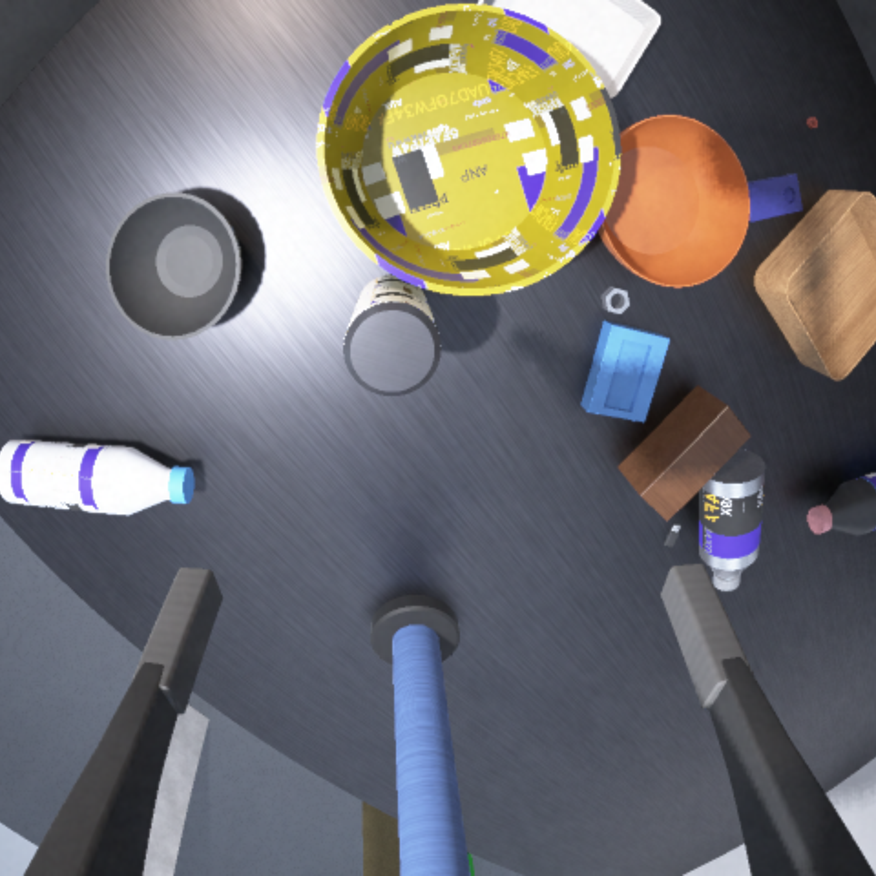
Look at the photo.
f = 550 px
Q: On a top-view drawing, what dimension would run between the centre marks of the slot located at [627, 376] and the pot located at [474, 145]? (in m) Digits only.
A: 0.218
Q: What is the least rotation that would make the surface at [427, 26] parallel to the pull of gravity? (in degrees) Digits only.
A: 3
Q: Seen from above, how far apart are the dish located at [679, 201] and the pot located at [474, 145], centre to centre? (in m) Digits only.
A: 0.159
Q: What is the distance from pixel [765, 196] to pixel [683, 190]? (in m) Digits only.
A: 0.081
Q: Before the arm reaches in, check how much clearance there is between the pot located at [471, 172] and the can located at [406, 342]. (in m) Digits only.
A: 0.007
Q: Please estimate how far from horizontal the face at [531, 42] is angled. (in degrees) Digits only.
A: 86
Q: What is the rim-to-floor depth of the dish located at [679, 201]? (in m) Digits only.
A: 0.046
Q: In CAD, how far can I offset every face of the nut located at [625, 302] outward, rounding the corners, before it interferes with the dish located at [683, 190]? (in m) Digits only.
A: 0.022
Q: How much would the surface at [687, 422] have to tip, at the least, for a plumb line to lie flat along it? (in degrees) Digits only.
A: 0
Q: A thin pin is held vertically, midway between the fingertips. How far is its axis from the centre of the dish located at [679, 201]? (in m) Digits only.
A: 0.217
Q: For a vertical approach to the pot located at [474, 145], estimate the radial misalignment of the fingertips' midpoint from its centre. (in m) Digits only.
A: 0.122
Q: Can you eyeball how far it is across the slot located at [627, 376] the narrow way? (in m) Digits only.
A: 0.027
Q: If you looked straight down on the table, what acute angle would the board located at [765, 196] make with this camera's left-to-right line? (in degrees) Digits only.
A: 18
